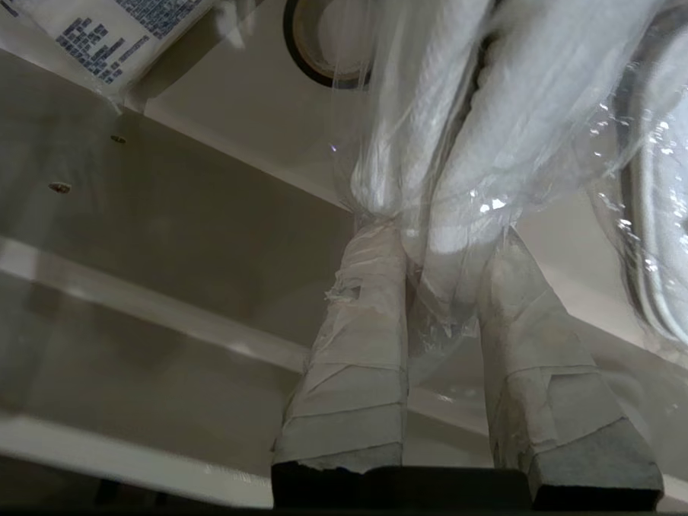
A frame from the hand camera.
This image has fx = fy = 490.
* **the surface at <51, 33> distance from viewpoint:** 26 cm
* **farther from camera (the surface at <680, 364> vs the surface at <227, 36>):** the surface at <680, 364>
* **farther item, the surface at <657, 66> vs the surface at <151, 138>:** the surface at <151, 138>
